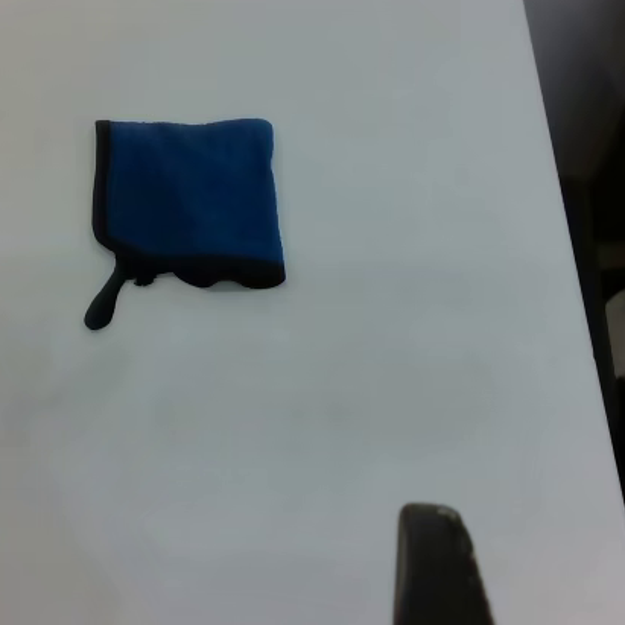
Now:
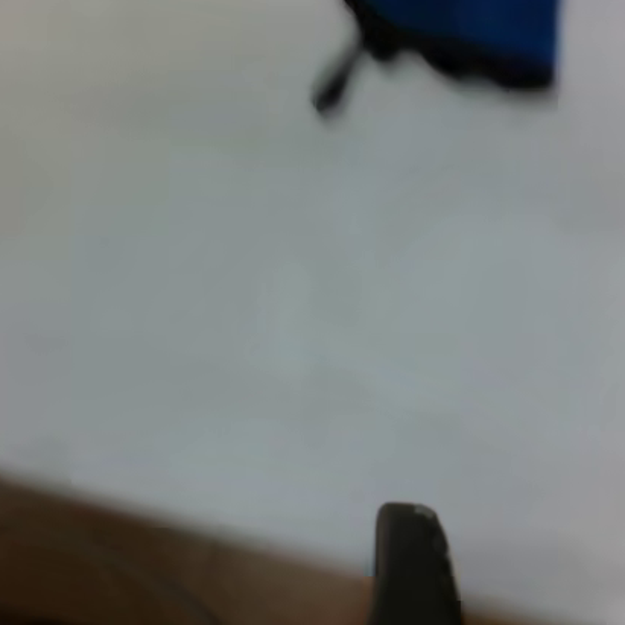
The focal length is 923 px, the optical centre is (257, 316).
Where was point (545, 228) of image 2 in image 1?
[304, 391]
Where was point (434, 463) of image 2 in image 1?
[253, 619]
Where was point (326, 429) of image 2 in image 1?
[146, 612]
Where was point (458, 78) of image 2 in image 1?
[207, 288]
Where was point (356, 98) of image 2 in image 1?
[123, 316]
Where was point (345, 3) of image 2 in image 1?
[104, 247]
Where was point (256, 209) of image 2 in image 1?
[48, 424]
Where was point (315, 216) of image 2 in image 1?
[104, 420]
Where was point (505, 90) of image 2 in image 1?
[246, 289]
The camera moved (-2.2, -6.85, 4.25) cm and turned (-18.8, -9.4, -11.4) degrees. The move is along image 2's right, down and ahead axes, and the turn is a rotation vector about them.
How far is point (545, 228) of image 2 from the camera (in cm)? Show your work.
Match in image 1: (304, 391)
Lens distortion: small
With the camera's turn undone = (304, 391) rotated by (18.8, 9.4, 11.4) degrees = (477, 107)
Shift in y = 107 - 228 = -121 px
Pixels from centre = 107 - 316 = -209 px
Depth = (focal length * move down - pixels from centre * move ahead) / shift = (923 * (-6.85) - (-209) * 4.25) / (-121) = (-6322.55 - (-888.25)) / (-121) = -5434.3 / (-121) = 44.9 cm
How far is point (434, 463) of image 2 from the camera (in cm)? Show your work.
Match in image 1: (253, 619)
Lens distortion: small
With the camera's turn undone = (253, 619) rotated by (18.8, 9.4, 11.4) degrees = (374, 317)
Shift in y = 317 - 463 = -146 px
Pixels from centre = 317 - 316 = 1 px
Depth = (focal length * move down - pixels from centre * move ahead) / shift = (923 * (-6.85) - 1 * 4.25) / (-146) = (-6322.55 - 4.25) / (-146) = -6326.8 / (-146) = 43.3 cm
